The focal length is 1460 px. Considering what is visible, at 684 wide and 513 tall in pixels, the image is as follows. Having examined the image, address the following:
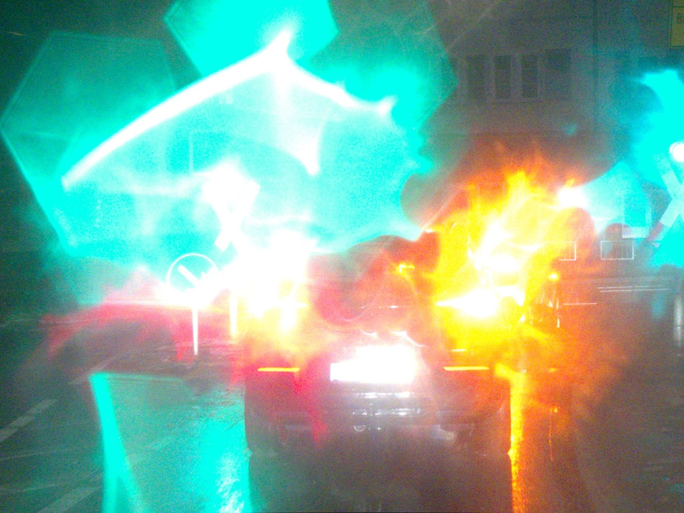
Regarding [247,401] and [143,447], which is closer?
[247,401]

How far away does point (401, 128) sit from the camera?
136ft

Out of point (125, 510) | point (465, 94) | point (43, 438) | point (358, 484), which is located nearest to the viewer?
point (125, 510)

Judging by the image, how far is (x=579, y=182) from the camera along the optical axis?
40517 millimetres

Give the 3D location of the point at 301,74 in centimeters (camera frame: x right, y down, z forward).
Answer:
(-117, -516, 4189)

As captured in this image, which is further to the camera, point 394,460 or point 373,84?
point 373,84

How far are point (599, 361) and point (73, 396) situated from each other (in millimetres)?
6328

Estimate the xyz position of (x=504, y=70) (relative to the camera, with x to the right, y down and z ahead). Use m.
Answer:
(4.56, -5.18, 40.96)

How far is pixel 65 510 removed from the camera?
26.3 feet

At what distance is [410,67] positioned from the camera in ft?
135

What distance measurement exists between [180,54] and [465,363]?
34.5 metres

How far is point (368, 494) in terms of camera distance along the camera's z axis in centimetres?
924

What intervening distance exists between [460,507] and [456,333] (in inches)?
42.4

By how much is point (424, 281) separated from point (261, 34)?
33.7 m

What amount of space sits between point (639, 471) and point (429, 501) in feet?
4.28

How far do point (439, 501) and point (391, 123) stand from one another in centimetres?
3299

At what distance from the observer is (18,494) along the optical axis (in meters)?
8.52

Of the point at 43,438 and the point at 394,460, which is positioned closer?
the point at 394,460

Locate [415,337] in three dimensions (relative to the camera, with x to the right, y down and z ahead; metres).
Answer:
(0.46, 0.50, 9.09)

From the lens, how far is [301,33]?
41901mm

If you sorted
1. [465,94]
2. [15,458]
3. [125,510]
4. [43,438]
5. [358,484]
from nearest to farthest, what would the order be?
[125,510] → [358,484] → [15,458] → [43,438] → [465,94]

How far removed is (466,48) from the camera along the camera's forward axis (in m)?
41.0

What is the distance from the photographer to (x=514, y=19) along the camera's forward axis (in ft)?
134
